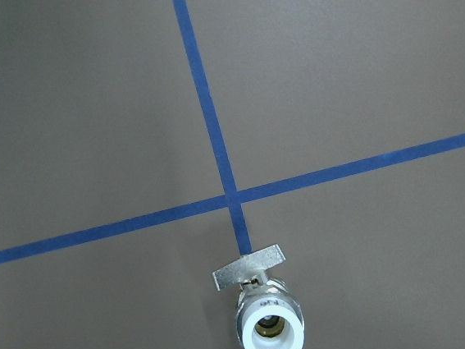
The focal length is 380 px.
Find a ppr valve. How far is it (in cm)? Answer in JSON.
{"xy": [270, 319], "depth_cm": 22.7}
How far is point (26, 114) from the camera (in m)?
0.301
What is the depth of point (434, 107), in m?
0.299
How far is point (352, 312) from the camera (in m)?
0.299
